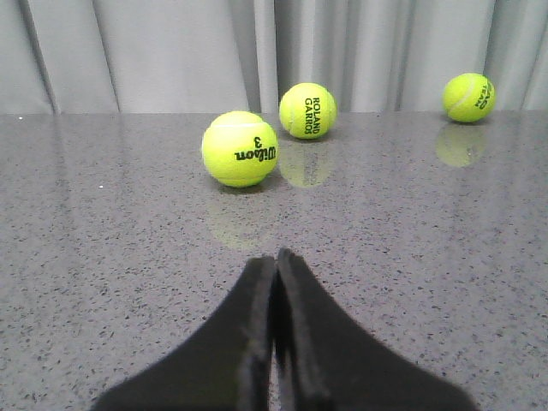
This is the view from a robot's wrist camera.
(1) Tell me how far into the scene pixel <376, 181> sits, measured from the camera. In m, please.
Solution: Depth: 0.396 m.
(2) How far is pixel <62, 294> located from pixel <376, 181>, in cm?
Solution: My estimate is 27.4 cm.
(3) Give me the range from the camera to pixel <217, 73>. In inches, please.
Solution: 24.6 in from the camera.
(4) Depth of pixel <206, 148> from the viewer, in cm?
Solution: That's 36.2 cm.
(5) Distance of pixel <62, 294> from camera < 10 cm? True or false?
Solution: false
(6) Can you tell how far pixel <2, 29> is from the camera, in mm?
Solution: 580 mm, roughly.
